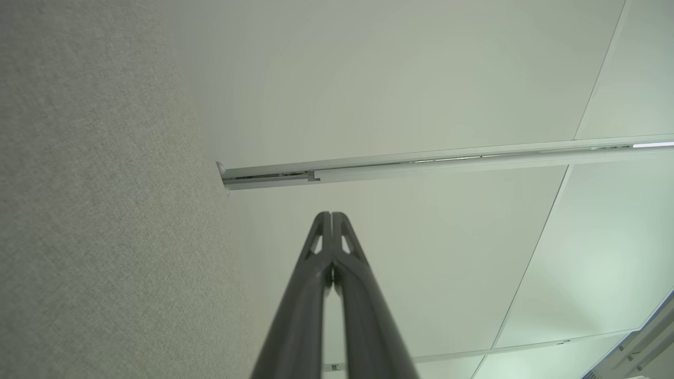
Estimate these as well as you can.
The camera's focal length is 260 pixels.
[INFO] estimated depth of the spot at pixel 194,59: 23 inches
[INFO] the spot at pixel 378,95 observed depth: 26 inches
[INFO] the spot at pixel 316,175 range from camera: 29 inches
[INFO] est. distance the spot at pixel 76,186 to the spot at pixel 316,175: 24 inches
[INFO] the spot at pixel 469,309 or the spot at pixel 551,45 in front: the spot at pixel 551,45
[INFO] distance camera to the spot at pixel 76,186: 6 inches
